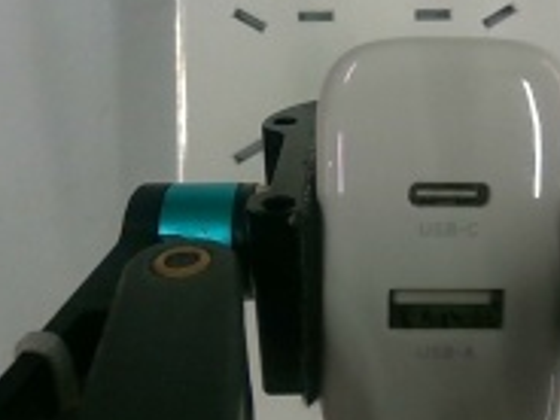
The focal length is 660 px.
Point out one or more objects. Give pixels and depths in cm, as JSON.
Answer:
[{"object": "white charger", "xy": [442, 238], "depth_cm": 8.9}]

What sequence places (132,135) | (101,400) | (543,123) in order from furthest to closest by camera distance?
(132,135) > (543,123) > (101,400)

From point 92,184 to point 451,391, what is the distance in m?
0.12

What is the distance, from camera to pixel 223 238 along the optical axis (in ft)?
0.29

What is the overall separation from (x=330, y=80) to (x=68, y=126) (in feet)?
0.36

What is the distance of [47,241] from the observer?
0.18 meters

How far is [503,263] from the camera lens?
0.291 feet

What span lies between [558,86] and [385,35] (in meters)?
0.06

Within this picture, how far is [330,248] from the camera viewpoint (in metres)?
0.09

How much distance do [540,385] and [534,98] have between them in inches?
1.61

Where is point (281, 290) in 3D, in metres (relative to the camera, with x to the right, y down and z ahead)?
(0.001, 0.011, 0.088)

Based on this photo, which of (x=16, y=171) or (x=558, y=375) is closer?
(x=558, y=375)

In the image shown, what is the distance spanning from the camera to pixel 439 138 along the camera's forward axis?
0.289 ft

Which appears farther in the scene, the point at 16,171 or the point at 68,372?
the point at 16,171

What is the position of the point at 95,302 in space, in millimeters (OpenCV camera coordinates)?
(-21, 11, 82)

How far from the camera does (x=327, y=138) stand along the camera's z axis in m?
0.09

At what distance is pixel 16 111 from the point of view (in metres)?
0.18

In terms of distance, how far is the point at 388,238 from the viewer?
91mm
